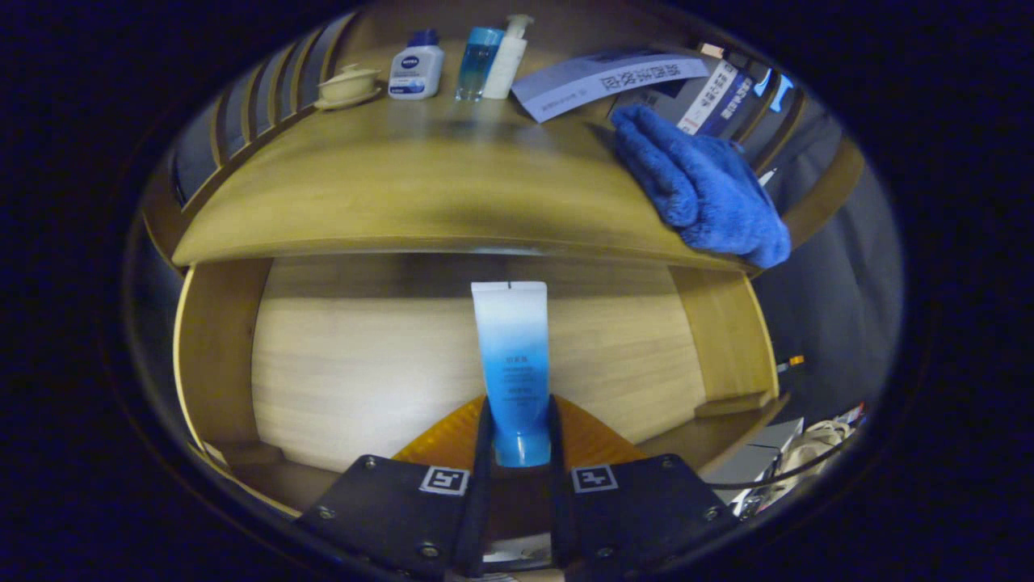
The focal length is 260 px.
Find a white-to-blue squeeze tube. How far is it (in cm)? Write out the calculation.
Position in the image: (512, 356)
Opposite edges: (483, 375), (549, 373)
Apparent size = √((549 − 483)² + (375 − 373)²) = 66 px
Actual size ≈ 3.3 cm
Distance = focal length × actual size / apparent size = 260 × 3.3 / 66 = 13.0 cm
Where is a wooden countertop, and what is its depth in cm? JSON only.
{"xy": [420, 193], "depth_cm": 12.8}
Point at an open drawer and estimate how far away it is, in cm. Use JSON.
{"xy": [355, 364], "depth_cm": 16.9}
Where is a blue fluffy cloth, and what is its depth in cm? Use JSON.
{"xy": [703, 190], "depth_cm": 13.1}
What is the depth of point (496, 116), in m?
0.210
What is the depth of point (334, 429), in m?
0.137
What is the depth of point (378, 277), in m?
0.210
